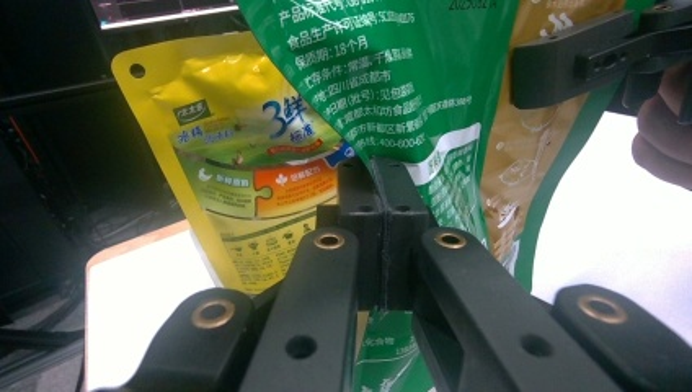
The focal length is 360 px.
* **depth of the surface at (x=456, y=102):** 0.110 m.
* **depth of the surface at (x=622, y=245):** 0.326 m.
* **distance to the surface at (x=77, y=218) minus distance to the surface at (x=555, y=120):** 1.424 m.
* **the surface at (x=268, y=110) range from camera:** 0.199 m.
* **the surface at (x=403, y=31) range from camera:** 0.091 m.
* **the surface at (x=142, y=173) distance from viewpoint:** 1.510 m.
